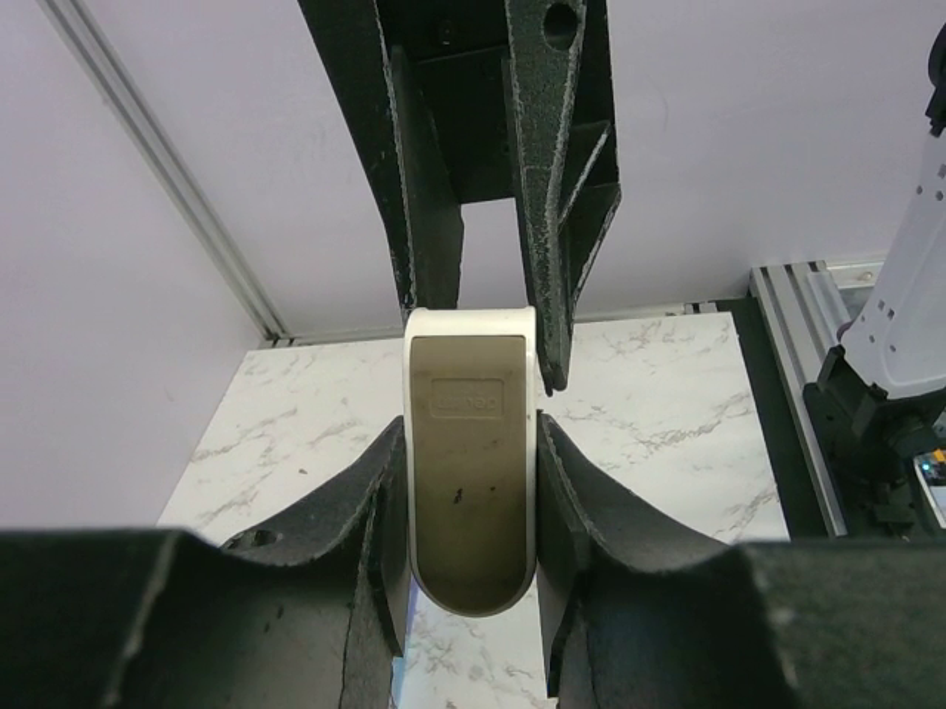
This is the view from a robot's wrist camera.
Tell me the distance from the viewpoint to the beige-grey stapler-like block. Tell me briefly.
Roughly 118 millimeters from the viewpoint.
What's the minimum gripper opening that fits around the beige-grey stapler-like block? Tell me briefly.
I'd estimate 26 millimeters.
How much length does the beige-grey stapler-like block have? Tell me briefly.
I'd say 64 millimeters.
